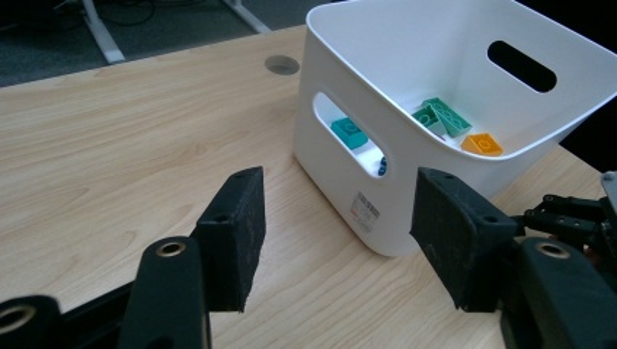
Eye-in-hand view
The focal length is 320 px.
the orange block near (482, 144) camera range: 37 cm
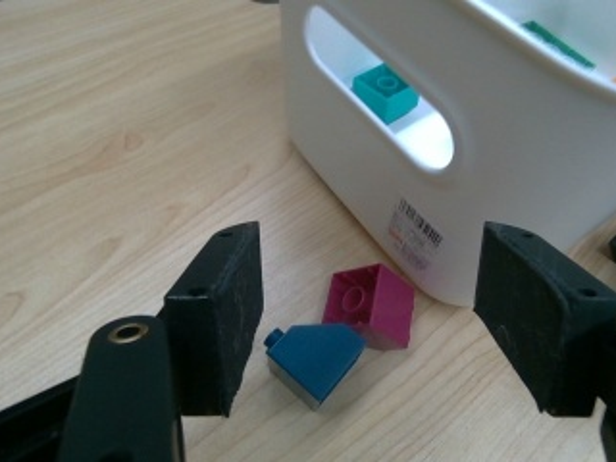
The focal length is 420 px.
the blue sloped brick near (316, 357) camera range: 17 cm
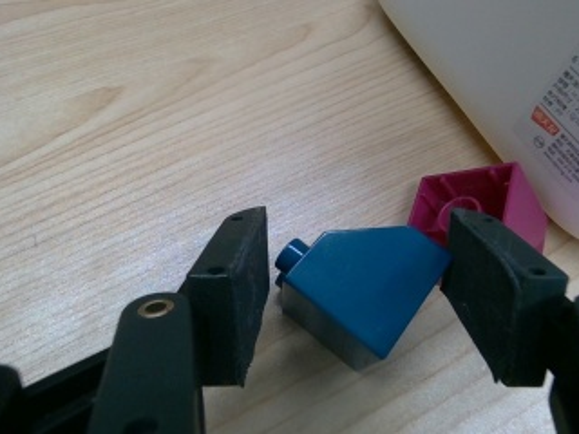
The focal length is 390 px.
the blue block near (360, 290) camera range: 8 cm
